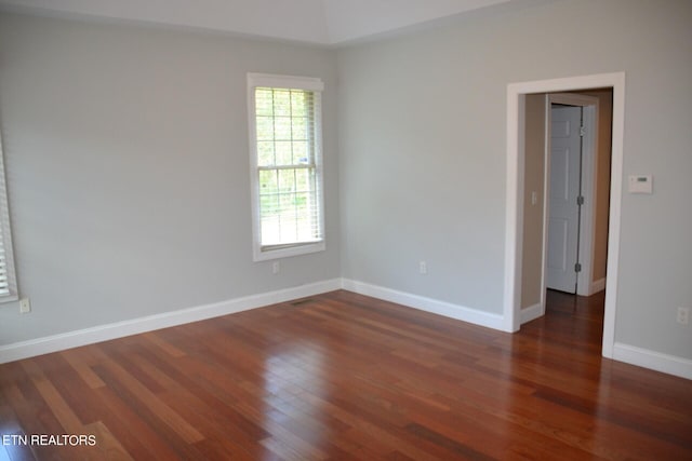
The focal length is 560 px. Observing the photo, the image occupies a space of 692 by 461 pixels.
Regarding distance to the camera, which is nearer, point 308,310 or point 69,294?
point 69,294

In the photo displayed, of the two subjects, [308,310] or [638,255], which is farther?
[308,310]

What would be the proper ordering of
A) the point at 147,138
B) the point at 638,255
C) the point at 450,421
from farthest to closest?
the point at 147,138, the point at 638,255, the point at 450,421

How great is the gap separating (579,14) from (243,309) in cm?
378

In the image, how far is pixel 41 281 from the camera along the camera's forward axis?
4277 millimetres

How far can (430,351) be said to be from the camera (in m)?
4.29

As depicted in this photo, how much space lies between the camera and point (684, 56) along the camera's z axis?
11.3ft

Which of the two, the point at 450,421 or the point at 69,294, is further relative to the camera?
the point at 69,294

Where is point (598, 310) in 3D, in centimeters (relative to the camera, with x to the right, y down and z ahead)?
(235, 74, 520)

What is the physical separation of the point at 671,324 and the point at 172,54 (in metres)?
4.32

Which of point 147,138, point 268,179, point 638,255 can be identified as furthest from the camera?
point 268,179

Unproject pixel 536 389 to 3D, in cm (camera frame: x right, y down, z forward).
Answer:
(122, 102, 358)

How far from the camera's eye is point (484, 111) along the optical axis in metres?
4.59

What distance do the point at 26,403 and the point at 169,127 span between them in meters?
2.39

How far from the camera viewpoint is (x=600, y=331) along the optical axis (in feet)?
15.1

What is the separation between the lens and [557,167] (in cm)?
575

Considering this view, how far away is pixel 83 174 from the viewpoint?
4387 mm

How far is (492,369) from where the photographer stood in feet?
12.8

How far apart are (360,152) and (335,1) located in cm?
148

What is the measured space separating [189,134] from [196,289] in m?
1.40

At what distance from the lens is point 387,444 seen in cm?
296

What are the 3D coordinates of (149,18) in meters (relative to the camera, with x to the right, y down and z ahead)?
(-1.52, -1.64, 4.34)

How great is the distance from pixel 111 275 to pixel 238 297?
1221 millimetres
